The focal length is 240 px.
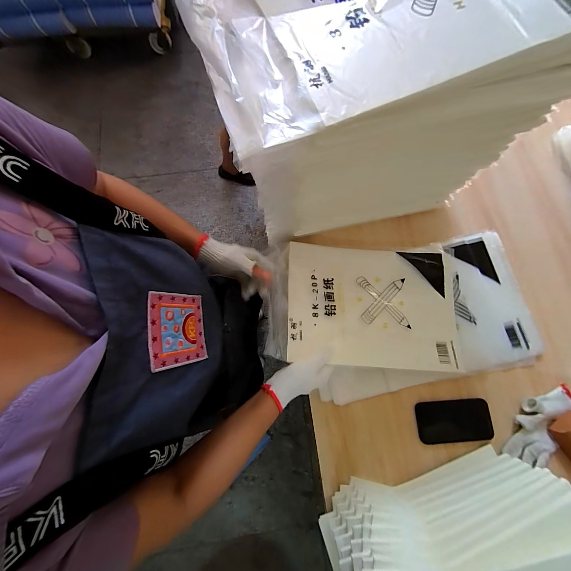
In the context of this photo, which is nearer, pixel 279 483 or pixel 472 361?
pixel 472 361

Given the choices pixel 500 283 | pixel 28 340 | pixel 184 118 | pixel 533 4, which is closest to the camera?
pixel 28 340

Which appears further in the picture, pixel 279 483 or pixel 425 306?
pixel 279 483

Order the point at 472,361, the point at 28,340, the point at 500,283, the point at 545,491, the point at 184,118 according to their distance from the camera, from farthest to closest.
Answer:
1. the point at 184,118
2. the point at 500,283
3. the point at 472,361
4. the point at 545,491
5. the point at 28,340

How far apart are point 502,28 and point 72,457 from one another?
1.844 feet

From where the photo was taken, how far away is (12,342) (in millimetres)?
155

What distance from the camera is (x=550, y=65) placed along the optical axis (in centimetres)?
27.8

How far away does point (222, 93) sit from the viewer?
0.896ft

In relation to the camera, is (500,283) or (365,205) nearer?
(365,205)

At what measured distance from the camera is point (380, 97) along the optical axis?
245mm

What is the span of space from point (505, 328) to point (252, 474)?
3.934ft

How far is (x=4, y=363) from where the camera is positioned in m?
0.149

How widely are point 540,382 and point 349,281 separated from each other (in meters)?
0.452

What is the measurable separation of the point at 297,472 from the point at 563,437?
1.015 m

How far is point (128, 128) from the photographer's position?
5.474 feet

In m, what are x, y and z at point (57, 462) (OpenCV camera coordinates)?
(-0.150, 0.117, 0.160)

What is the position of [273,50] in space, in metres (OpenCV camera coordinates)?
(-0.012, -0.244, 0.254)

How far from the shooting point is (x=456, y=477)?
0.448 metres

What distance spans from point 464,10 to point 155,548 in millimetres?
699

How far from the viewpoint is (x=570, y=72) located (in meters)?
0.286

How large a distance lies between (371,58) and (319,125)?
98 mm

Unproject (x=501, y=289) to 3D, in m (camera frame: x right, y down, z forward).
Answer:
(0.487, 0.010, 0.549)

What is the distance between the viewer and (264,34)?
0.256 meters
